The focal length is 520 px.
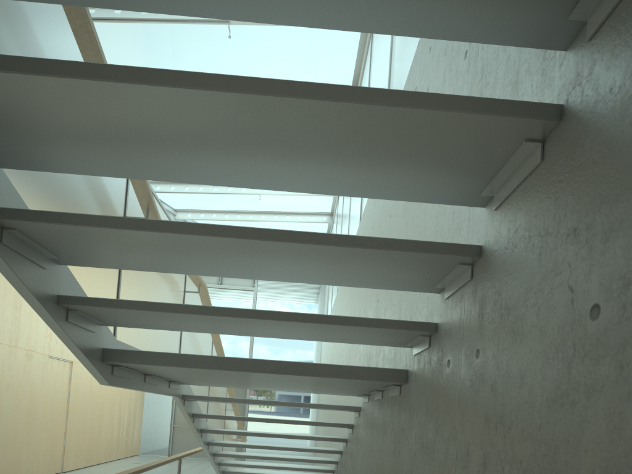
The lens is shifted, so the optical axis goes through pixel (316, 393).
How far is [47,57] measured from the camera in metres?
1.91

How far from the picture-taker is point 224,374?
9.47 ft

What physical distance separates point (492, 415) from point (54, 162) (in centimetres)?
145

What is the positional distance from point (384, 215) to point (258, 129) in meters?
2.74

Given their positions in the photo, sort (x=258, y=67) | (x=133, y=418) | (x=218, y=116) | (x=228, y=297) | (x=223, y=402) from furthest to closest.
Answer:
(x=228, y=297)
(x=133, y=418)
(x=258, y=67)
(x=223, y=402)
(x=218, y=116)

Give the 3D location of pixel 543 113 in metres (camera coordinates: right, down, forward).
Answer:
(0.50, -0.62, 1.16)

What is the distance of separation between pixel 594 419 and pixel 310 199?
12.0m

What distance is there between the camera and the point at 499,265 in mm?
1475

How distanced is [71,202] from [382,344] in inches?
58.8

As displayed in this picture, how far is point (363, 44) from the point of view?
676 centimetres

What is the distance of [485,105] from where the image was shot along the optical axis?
3.78 feet

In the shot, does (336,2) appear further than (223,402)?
No

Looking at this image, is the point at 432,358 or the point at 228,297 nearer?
the point at 432,358

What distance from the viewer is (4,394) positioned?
743 cm

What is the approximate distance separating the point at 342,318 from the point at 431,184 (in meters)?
0.70

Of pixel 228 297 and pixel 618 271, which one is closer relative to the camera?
pixel 618 271

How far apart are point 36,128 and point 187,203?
38.8 ft

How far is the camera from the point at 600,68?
1.01 metres

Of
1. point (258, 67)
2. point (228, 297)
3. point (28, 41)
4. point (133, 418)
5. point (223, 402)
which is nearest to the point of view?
point (28, 41)

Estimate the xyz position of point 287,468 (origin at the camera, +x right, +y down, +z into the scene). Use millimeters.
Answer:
(-365, 965, 6820)

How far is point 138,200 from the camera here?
9.10ft

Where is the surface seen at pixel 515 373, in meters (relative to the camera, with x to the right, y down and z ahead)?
(0.50, -0.05, 1.32)

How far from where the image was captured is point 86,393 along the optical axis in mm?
10296
